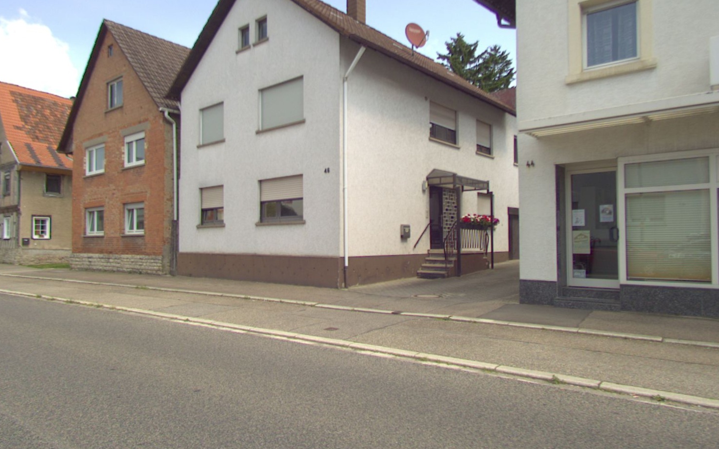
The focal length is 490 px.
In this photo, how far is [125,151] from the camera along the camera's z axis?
64.2ft

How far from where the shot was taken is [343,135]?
12.7m

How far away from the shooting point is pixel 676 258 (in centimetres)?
830

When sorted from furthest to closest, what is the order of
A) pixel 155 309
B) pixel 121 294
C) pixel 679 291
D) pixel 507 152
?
pixel 507 152 > pixel 121 294 > pixel 155 309 > pixel 679 291

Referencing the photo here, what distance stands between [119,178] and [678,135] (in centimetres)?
1896

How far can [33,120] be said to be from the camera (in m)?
30.8

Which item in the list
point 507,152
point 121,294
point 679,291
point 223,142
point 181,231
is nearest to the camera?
point 679,291

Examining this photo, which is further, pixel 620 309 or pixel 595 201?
pixel 595 201

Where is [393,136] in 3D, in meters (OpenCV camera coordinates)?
(0.97, -2.53, 14.52)

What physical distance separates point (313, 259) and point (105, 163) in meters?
12.7

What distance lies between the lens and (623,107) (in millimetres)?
7724

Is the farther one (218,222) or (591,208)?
(218,222)

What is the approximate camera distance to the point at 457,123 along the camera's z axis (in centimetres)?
1776

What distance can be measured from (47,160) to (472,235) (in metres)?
26.3

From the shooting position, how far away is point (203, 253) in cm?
1639

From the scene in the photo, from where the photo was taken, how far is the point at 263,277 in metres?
14.3

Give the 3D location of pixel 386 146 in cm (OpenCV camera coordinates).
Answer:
(77, -219, 1424)

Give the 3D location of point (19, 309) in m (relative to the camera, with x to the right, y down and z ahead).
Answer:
(-7.67, 1.87, 10.44)

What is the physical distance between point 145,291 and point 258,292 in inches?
151

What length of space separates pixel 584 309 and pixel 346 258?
5669 millimetres

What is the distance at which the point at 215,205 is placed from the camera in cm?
1620

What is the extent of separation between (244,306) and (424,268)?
673 centimetres

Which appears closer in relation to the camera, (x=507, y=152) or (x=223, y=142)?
(x=223, y=142)
